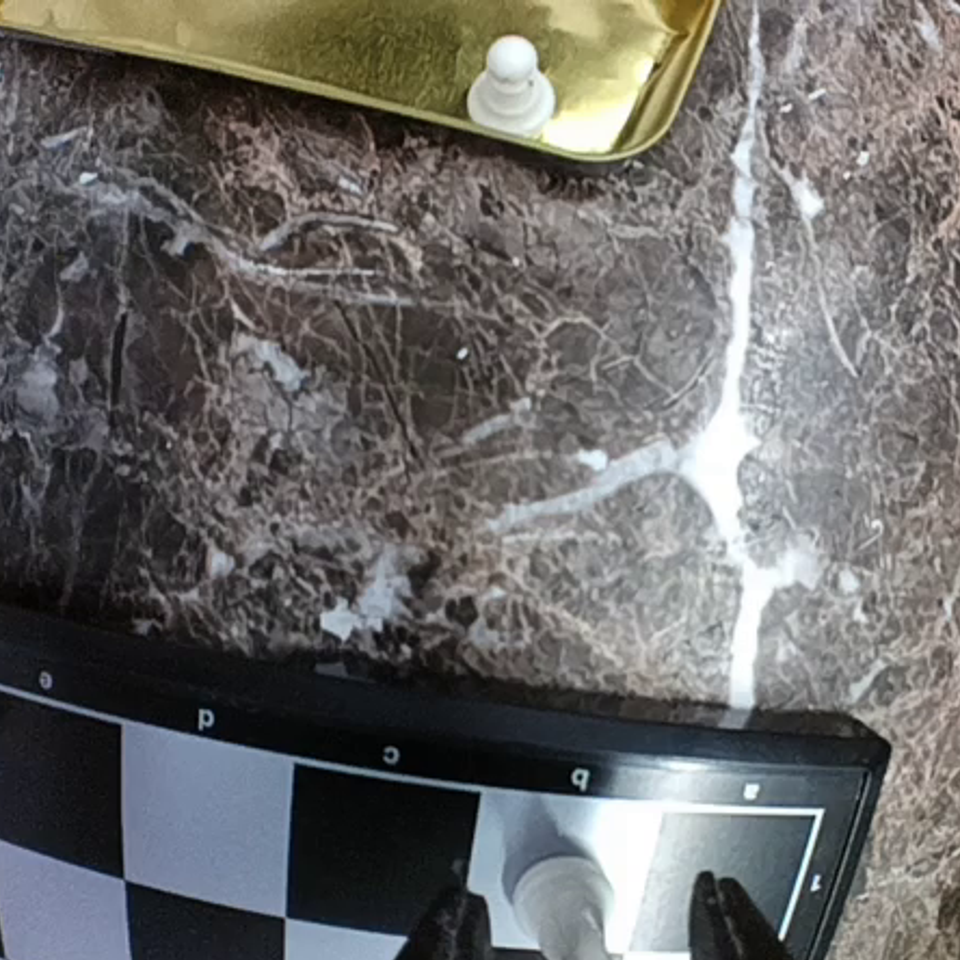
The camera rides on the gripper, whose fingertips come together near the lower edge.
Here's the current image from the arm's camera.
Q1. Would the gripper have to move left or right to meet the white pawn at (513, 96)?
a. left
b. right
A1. a.

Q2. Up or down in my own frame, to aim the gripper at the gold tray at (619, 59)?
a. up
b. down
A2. a.

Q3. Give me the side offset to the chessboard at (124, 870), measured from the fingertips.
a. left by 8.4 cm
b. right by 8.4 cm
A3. a.

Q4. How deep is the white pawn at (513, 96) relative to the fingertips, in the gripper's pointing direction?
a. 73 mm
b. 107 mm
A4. a.

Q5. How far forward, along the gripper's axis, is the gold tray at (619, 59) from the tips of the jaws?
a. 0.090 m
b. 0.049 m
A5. a.

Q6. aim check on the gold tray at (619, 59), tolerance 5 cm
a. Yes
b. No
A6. b.

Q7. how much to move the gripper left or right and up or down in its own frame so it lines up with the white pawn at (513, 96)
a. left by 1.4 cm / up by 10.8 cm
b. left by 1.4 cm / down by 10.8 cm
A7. a.

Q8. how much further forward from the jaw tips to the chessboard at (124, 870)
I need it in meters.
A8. 0.010 m

